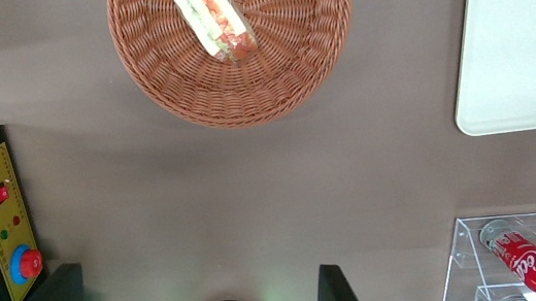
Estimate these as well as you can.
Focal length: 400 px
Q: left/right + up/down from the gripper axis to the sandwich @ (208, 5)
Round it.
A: left 1 centimetre; up 15 centimetres
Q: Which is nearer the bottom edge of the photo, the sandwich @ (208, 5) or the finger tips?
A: the finger tips
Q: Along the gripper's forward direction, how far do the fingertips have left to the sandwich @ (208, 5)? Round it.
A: 30 centimetres
